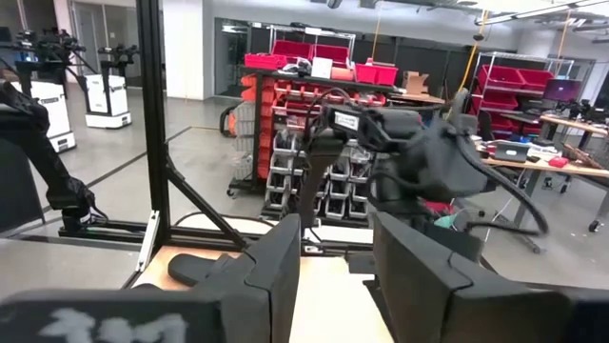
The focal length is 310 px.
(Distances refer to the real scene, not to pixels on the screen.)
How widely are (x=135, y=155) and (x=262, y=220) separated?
3368 millimetres

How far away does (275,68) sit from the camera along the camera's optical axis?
2.517m

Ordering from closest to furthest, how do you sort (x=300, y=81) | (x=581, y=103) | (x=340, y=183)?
(x=300, y=81) < (x=340, y=183) < (x=581, y=103)

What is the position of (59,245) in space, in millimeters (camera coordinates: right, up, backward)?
(-1683, -491, -2065)

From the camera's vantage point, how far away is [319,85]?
2.258m

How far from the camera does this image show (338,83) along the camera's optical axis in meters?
2.197

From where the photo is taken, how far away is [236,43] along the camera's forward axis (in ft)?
17.579

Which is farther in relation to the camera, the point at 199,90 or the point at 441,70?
the point at 199,90

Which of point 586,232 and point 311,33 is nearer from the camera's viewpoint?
point 586,232

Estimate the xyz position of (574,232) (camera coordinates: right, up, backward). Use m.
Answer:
(2.605, -0.578, -2.938)

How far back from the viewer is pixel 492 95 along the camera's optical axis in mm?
4380

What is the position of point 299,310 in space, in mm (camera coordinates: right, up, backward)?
(-15, -304, -680)

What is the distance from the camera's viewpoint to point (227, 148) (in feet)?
13.922

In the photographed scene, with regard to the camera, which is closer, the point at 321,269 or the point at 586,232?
the point at 321,269

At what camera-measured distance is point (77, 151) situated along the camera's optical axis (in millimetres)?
3661

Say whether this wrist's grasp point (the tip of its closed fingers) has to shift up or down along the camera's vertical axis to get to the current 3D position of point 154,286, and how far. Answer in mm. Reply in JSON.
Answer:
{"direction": "down", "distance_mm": 235}

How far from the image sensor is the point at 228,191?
299.7 centimetres

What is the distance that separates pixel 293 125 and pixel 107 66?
138.99 inches

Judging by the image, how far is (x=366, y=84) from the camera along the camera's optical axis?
2201 mm

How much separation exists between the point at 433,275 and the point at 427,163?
250 millimetres

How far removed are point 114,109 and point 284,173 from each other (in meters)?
3.544

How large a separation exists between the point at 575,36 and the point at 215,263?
6098 mm

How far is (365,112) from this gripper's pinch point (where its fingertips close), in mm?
305

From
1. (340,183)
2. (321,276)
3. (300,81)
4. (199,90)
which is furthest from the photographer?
(199,90)

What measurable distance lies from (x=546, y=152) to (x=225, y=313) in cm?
312.3

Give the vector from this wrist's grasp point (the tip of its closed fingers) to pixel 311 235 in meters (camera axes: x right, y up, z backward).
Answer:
(0.006, -0.164, -0.790)

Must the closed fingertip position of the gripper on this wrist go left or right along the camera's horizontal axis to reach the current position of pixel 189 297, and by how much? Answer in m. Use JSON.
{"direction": "left", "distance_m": 0.024}
